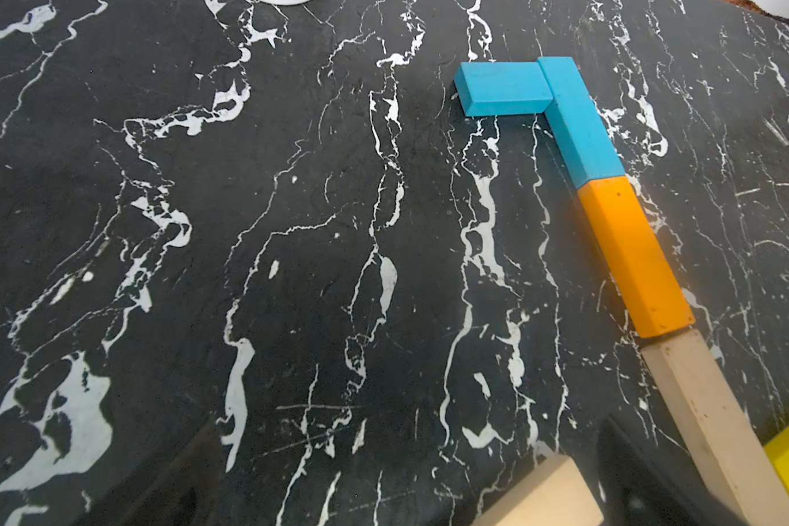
Side of the orange block near (x=649, y=288) with respect to the end effector: left or right?
Right.
After a 4 centimetres push forward along its pointing axis, is the end effector still shy of the orange block near (x=649, y=288)?
Yep.
